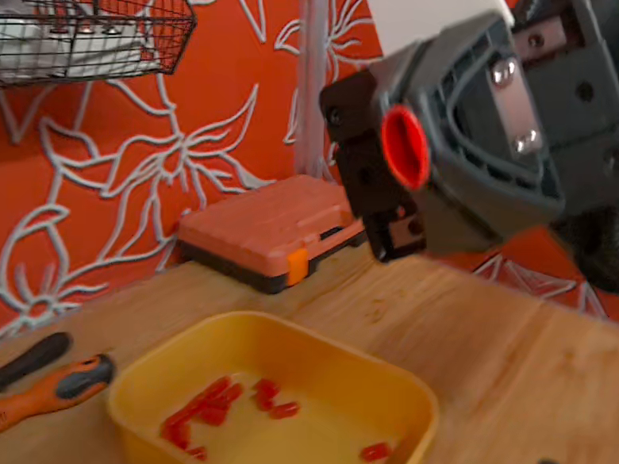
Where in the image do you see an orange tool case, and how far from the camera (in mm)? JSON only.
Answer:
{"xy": [278, 238], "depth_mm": 727}

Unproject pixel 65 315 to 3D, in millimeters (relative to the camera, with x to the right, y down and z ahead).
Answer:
(-265, 84, 663)

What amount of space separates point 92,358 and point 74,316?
0.455 ft

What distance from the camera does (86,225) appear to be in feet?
2.32

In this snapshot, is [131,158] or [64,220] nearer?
[64,220]

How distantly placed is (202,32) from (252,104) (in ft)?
0.46

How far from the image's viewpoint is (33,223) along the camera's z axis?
656 millimetres

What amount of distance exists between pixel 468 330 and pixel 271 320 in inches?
9.92

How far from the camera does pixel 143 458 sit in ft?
1.41

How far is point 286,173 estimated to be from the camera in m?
0.98

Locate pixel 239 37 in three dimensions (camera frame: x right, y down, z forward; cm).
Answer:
(-9.9, -27.7, 81.5)

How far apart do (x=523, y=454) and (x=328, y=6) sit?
2.315 feet

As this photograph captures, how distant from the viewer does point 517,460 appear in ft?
1.52

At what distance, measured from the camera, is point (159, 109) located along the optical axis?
0.74m

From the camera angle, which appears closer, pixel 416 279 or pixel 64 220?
pixel 64 220

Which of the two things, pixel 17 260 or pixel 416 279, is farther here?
pixel 416 279

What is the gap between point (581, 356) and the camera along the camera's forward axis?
59.5 cm

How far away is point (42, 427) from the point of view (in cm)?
51.0
